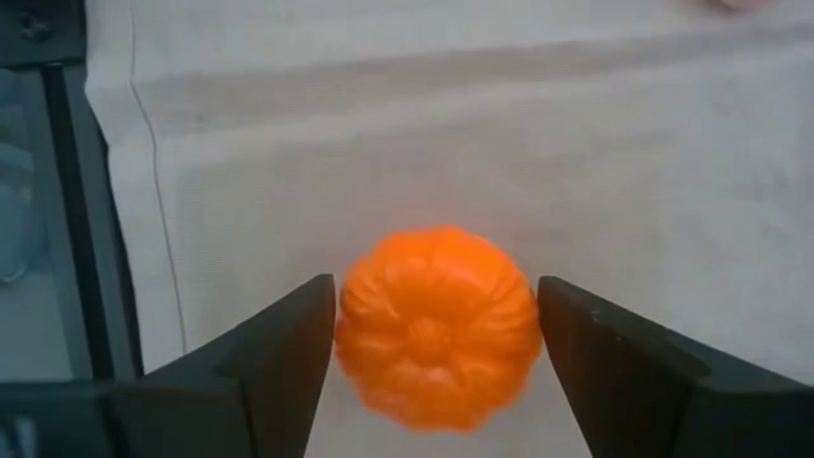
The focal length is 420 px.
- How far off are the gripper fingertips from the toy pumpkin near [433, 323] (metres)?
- 0.015 metres in a straight line.
